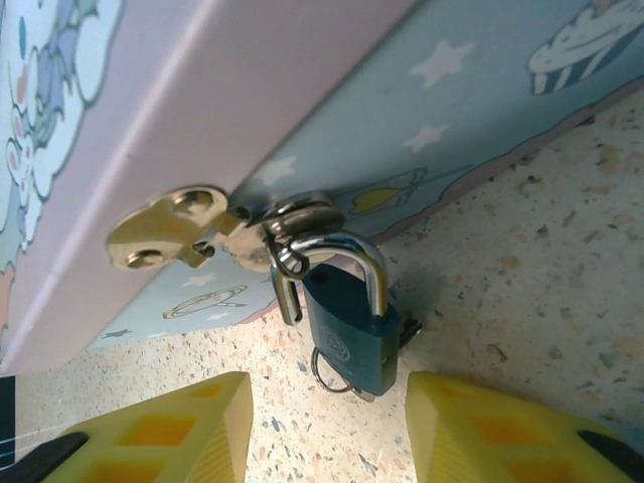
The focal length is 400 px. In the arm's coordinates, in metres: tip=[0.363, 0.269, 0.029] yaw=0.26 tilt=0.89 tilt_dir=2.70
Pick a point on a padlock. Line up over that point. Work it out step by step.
Padlock: at (347, 327)
Going straight down, the gripper lands at: (378, 375)
Gap right in the picture ≈ 0.014 m, after correcting for the viewing angle (in raw pixels, the point is left of the landing spot)
Gap up in the picture ≈ 0.017 m
Picture right, in the arm's axes = (cos(yaw), sin(yaw)) = (cos(0.26), sin(0.26)) = (0.966, 0.257)
Picture up, in the arm's axes = (-sin(yaw), cos(yaw)) = (-0.257, 0.966)
Move = gap right × picture right + gap up × picture up = 0.014 × (0.966, 0.257) + 0.017 × (-0.257, 0.966) = (0.009, 0.020) m
Goal = tip + move = (0.363, 0.269) + (0.009, 0.020) = (0.372, 0.289) m
Length of the move = √(0.009² + 0.020²) = 0.022 m
Lined up to begin with (within 0.02 m)? 0.022 ≥ 0.02, so no
